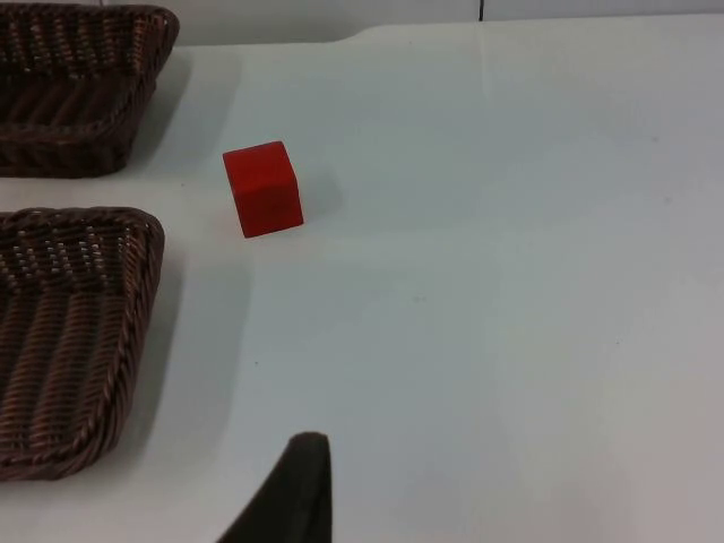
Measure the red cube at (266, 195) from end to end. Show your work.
Physical size ≈ 6.7 cm
Endpoints: (254, 146), (275, 230)
Size in pixels = √((275 - 254)² + (230 - 146)²) = 87 px
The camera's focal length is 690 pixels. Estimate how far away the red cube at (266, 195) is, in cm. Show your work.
Depth = focal length · physical size / size in pixels = 690 · 6.7 / 87 = 53.1 cm
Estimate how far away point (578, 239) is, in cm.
52.6
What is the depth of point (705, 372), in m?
0.444
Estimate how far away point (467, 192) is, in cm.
56.5
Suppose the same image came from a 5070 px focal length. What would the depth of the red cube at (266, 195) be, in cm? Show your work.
Depth = focal length · physical size / size in pixels = 5070 · 6.7 / 87 = 390.4 cm
